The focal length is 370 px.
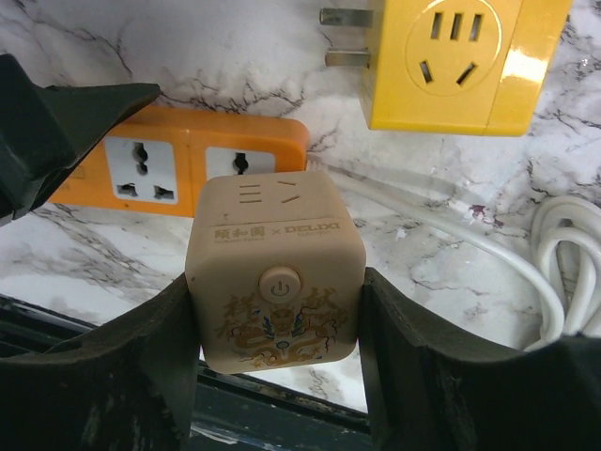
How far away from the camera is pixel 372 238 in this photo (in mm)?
233

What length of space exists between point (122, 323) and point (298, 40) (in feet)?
0.490

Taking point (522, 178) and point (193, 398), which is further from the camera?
point (522, 178)

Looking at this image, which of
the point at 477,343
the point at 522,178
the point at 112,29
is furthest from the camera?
the point at 522,178

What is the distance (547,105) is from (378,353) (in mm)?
165

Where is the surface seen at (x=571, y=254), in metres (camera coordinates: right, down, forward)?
(0.154, 0.015, 0.209)

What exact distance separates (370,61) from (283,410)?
306mm

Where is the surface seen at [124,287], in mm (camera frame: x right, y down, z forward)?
(-131, 44, 268)

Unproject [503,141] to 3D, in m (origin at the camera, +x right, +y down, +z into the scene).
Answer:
(0.108, -0.046, 0.196)

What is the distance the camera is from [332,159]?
20.7cm

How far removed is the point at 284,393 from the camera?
328 mm

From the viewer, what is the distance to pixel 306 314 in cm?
12.1

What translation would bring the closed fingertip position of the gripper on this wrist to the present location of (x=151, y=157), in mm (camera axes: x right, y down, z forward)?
(-68, -54, 29)

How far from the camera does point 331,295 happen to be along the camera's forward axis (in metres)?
0.119

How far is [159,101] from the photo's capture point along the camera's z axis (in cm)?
19.6

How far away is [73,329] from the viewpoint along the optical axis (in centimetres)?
29.7

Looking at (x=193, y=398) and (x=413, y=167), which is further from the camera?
(x=413, y=167)

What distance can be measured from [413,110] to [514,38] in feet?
0.123

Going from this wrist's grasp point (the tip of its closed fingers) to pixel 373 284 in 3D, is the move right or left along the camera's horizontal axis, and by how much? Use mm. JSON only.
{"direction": "right", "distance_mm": 28}

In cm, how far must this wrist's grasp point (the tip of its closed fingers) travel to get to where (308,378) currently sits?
19.2

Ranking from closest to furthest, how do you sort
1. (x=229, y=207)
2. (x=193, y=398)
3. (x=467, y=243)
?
(x=193, y=398) < (x=229, y=207) < (x=467, y=243)

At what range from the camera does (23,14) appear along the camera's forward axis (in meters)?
0.178

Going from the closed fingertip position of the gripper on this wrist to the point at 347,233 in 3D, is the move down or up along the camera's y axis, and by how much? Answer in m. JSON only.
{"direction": "up", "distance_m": 0.018}

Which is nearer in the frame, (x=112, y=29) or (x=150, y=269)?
(x=112, y=29)

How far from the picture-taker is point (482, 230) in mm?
225

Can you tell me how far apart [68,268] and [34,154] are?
0.222m

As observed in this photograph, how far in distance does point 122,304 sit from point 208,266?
0.676 feet
